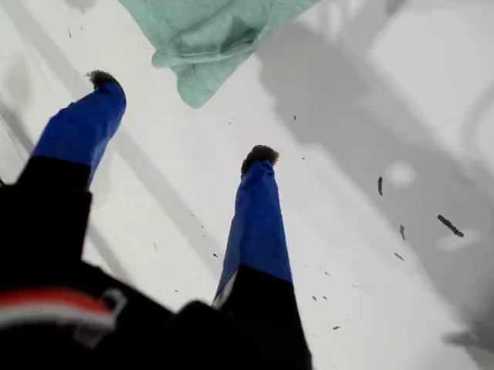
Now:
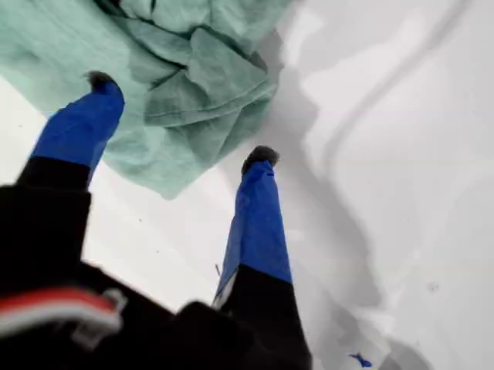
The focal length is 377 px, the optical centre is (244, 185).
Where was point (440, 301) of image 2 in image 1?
out of view
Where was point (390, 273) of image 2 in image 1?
out of view
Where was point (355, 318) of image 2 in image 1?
out of view
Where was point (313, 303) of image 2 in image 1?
out of view
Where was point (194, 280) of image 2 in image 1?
[339, 230]
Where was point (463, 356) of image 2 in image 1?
out of view
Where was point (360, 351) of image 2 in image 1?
out of view
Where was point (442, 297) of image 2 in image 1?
out of view
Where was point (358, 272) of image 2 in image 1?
out of view
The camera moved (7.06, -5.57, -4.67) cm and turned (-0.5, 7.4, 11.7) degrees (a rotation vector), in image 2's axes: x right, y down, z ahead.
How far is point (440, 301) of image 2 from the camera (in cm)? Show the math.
Match in image 1: out of view, so can't triangulate
Depth by eye ≈ 18.9 cm
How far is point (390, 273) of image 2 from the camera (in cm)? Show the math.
Match in image 1: out of view, so can't triangulate
Depth by eye ≈ 19.3 cm
